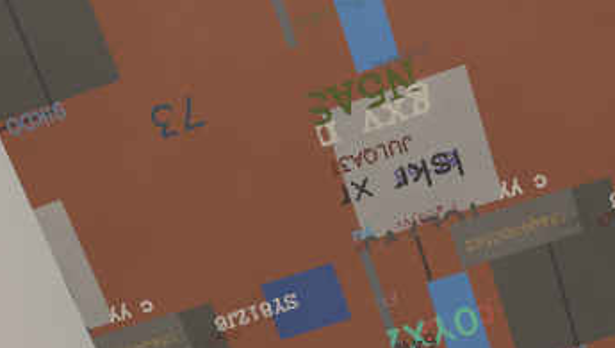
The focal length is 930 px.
Could you estimate how far the book located at <382, 200> is from the camera in mm? Answer in JSON. -> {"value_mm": 225}
the depth at point <77, 156> in mm? Answer in JSON. -> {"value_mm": 221}
What depth would a depth sensor at the camera report for point <339, 197> in mm? Answer in JSON. -> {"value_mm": 225}
What is the depth value of point <473, 132> in mm? Answer in JSON. -> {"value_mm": 221}
Depth of point <168, 65> from the viewer in mm? Answer in JSON. -> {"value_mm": 215}
How far from the camera would you say point <401, 320> is in mm? Answer in JSON. -> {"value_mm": 235}
how far is it the book located at <382, 200> to point <442, 54>
Use mm. Answer in JSON. -> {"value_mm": 38}
